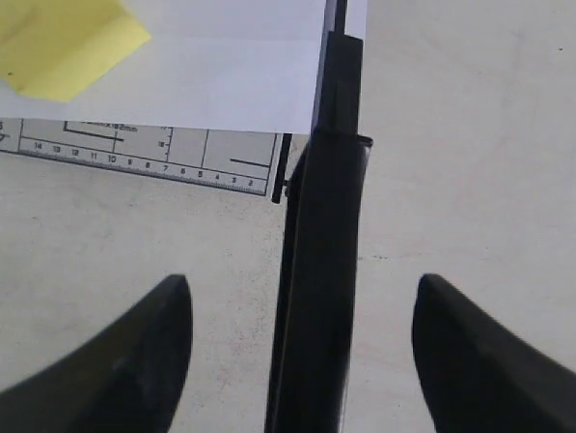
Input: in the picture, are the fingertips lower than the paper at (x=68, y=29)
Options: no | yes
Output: yes
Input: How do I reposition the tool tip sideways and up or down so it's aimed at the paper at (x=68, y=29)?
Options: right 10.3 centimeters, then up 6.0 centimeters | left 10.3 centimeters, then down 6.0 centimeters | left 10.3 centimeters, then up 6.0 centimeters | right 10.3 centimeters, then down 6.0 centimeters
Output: left 10.3 centimeters, then up 6.0 centimeters
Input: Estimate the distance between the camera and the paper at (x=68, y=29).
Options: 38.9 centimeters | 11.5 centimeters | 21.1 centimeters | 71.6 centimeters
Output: 21.1 centimeters
